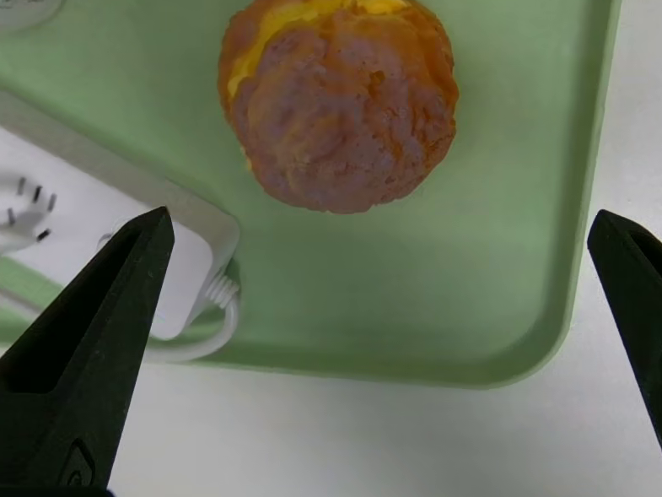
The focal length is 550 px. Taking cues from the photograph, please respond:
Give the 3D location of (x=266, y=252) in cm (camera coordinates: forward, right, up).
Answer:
(22.5, -2.7, -0.2)

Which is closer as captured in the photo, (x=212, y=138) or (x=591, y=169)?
(x=591, y=169)

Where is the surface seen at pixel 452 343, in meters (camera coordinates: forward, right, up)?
(0.224, 0.050, -0.039)

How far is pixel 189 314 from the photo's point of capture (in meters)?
0.206

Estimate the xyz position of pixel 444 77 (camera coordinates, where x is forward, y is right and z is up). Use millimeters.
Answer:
(157, 33, 49)

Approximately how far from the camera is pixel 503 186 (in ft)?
0.657

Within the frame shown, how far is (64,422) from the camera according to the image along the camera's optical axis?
2.78 inches

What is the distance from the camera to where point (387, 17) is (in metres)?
0.150

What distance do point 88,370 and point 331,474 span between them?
0.670 feet

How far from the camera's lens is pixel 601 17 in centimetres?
17.7

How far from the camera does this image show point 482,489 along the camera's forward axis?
0.246 metres

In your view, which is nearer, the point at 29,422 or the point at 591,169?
the point at 29,422

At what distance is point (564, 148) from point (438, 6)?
0.066 m

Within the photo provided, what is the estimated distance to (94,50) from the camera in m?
0.209

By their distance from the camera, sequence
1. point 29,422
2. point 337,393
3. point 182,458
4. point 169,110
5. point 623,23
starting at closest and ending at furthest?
1. point 29,422
2. point 623,23
3. point 169,110
4. point 337,393
5. point 182,458

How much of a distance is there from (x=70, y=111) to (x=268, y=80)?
11.2 centimetres

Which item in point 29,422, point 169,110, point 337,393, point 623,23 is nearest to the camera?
point 29,422

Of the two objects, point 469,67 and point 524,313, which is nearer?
point 469,67

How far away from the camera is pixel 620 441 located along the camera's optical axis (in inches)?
8.92

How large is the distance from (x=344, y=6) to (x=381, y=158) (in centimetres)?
4.4

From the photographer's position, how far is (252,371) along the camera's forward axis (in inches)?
9.67

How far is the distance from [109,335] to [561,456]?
21.4 centimetres

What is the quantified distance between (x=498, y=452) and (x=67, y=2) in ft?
0.831
